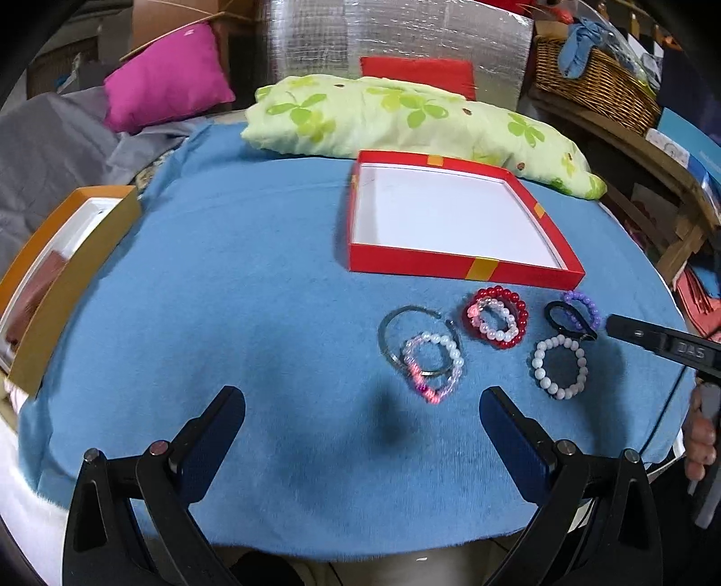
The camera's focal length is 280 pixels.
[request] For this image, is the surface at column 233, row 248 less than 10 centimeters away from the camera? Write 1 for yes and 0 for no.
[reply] 0
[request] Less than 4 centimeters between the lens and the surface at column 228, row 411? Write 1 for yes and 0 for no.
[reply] 0
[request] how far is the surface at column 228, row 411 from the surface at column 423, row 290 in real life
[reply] ~19.3 centimeters
